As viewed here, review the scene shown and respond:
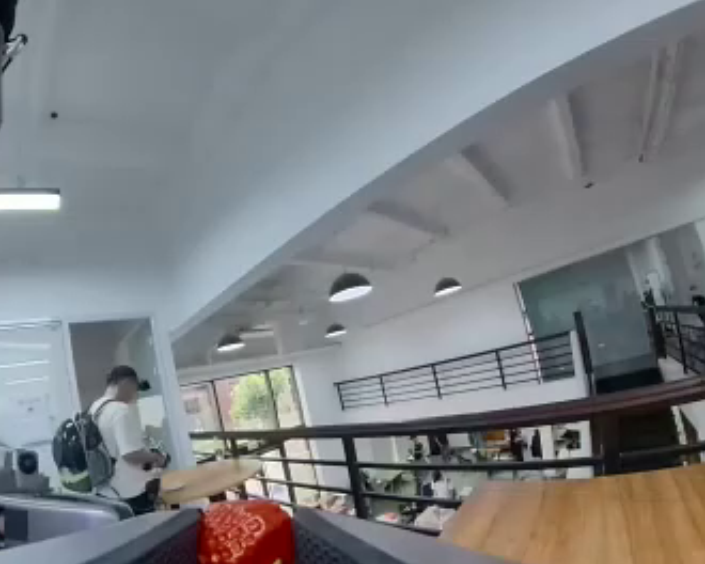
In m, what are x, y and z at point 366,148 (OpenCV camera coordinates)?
(0.077, -0.582, 1.464)

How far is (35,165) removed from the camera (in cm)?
170.6

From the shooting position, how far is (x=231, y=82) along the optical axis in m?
2.003

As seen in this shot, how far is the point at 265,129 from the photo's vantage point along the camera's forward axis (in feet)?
6.348

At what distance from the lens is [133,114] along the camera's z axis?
1905mm

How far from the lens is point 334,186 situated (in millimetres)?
1562

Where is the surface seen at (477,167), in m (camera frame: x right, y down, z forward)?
(1.624, -1.476, 4.344)

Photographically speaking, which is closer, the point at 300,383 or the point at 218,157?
the point at 218,157

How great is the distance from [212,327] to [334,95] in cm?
441.0

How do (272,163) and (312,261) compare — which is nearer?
(272,163)

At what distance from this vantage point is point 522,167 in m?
4.544

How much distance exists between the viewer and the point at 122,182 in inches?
91.57

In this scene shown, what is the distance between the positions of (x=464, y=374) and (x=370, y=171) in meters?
5.172

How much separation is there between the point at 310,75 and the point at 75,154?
179.3 cm

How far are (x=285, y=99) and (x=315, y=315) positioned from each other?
16.052ft

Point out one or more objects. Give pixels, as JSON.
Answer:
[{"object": "small glossy red strawberry", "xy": [248, 554]}]

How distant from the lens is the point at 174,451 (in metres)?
2.279

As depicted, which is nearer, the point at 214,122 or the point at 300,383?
the point at 214,122
